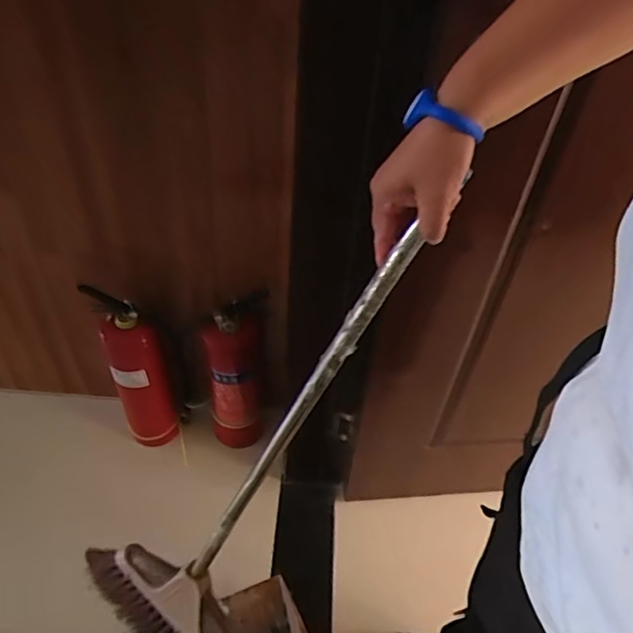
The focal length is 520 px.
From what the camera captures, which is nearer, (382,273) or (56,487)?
(382,273)

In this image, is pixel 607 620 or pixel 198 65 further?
pixel 198 65

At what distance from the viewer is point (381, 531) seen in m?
1.24

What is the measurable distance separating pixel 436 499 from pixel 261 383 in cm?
51.1

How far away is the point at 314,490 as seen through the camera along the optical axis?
49.66 inches

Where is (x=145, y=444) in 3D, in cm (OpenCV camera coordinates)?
(-43.1, 32.3, 132.5)

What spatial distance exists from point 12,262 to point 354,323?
103.6 cm

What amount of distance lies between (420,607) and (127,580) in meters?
0.67

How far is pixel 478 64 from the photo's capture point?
1.297 ft

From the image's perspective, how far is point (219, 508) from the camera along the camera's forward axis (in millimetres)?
1414

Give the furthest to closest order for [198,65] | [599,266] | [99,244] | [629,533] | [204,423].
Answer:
[204,423]
[99,244]
[599,266]
[198,65]
[629,533]

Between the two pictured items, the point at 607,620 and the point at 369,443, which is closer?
the point at 607,620

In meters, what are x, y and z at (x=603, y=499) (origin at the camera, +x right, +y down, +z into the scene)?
(0.163, 0.103, 0.297)

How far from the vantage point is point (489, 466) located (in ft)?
3.94

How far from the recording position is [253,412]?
1298mm

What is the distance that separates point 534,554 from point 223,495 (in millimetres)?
1152

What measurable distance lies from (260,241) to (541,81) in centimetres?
110.1

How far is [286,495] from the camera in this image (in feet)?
4.05

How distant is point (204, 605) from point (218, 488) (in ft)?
2.24

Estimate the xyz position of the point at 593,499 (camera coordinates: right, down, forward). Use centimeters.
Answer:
(16.1, 10.7, 30.5)

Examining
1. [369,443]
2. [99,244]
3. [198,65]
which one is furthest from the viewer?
[99,244]

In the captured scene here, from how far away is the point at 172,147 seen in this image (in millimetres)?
952

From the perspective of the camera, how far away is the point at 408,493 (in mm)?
1267
